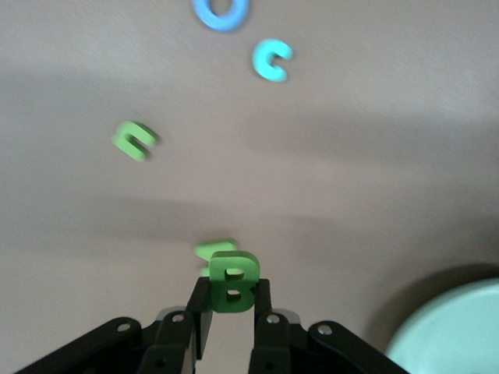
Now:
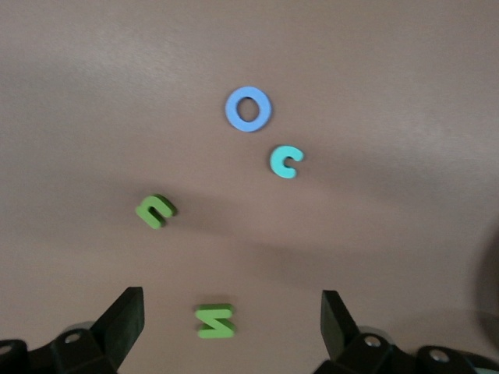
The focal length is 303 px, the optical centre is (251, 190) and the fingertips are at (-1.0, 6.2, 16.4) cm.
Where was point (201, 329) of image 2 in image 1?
[203, 268]
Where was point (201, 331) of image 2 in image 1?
[203, 269]
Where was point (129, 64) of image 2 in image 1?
out of view
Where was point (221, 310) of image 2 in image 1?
[222, 244]
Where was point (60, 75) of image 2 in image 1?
out of view
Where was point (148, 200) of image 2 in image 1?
[123, 126]
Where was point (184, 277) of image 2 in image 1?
[178, 214]
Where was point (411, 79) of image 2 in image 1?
out of view
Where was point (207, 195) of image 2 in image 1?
[189, 113]
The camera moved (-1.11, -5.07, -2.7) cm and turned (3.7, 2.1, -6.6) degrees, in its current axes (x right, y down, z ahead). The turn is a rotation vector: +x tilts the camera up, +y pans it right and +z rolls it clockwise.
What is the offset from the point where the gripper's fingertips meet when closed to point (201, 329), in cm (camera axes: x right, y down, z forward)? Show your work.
Same point in image 1: (203, 268)
Lens distortion: small
Corrected for the turn = (203, 268) rotated by (-3.7, -2.1, 6.6) degrees = (181, 283)
Shift in y = 283 − 329 = -46 px
Pixels from centre = 283 − 190 = 93 px
Depth = (focal length × move down − pixels from centre × move ahead) ÷ shift = (303 × (-5.07) − 93 × (-2.7)) ÷ (-46) = (-1536.21 − (-251.1)) ÷ (-46) = -1285.11 ÷ (-46) = 27.9 cm
Right of the camera ≈ -4.7 cm
Down from the camera ≈ 13.0 cm
From the fingertips = (right, down, depth) − fingertips = (-4.7, 13.0, 27.9) − (-1.0, 6.2, 16.4) = (-3.7, 6.8, 11.5) cm
Between the fingers? no
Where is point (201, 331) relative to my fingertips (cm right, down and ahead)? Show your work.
Same point in image 1: (203, 269)
Lens distortion: small
Corrected for the turn = (203, 269) rotated by (-3.7, -2.1, 6.6) degrees = (180, 284)
Shift in y = 284 − 331 = -47 px
Pixels from centre = 284 − 190 = 94 px
Depth = (focal length × move down − pixels from centre × move ahead) ÷ shift = (303 × (-5.07) − 94 × (-2.7)) ÷ (-47) = (-1536.21 − (-253.8)) ÷ (-47) = -1282.41 ÷ (-47) = 27.3 cm
Right of the camera ≈ -4.6 cm
Down from the camera ≈ 12.9 cm
From the fingertips = (right, down, depth) − fingertips = (-4.6, 12.9, 27.3) − (-1.0, 6.2, 16.4) = (-3.6, 6.7, 10.9) cm
Between the fingers? no
